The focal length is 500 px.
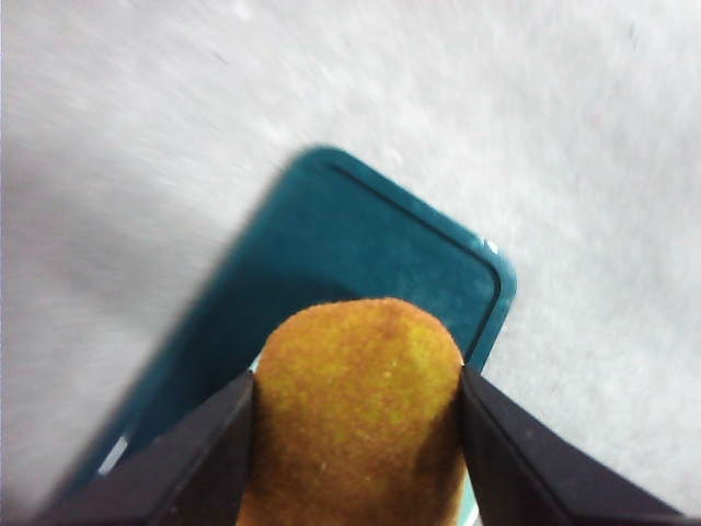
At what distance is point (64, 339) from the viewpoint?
26.2 centimetres

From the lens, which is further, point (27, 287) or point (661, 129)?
point (661, 129)

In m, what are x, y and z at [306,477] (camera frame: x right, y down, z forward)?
(-0.011, 0.044, 0.103)

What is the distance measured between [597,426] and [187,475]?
303mm

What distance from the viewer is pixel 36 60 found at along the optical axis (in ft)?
0.957

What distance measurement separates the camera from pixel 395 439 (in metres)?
0.102

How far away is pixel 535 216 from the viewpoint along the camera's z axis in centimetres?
34.5

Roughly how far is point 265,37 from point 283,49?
0.014 m

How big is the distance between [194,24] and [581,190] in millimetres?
287

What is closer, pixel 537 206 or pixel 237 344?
pixel 237 344

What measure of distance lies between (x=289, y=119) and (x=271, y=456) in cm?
25.5

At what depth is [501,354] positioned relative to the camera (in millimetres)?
314

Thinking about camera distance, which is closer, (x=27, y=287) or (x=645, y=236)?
(x=27, y=287)

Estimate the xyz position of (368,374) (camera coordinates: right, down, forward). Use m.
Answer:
(0.002, 0.024, 0.106)

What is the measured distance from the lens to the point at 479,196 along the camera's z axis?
34.0 cm

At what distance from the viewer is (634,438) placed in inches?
12.62

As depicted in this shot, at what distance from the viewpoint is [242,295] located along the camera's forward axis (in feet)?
0.938
